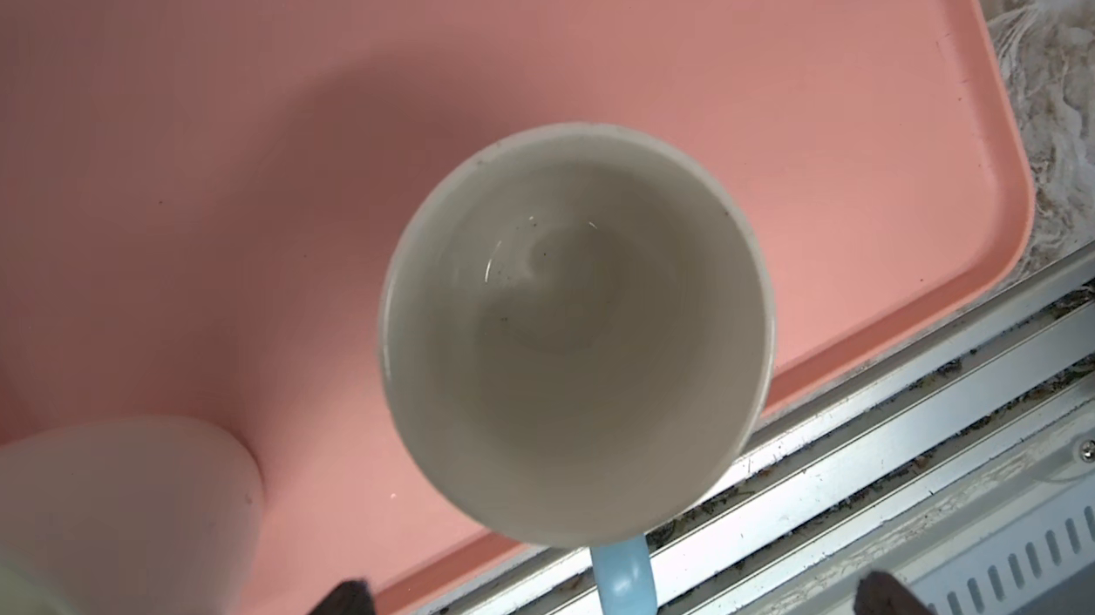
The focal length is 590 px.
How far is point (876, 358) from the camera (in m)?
0.25
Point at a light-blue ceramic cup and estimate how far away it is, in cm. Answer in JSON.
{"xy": [578, 329], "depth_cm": 22.5}
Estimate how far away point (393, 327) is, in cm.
11.8
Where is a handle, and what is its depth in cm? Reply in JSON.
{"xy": [628, 591], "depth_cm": 13.9}
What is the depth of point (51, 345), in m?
0.20
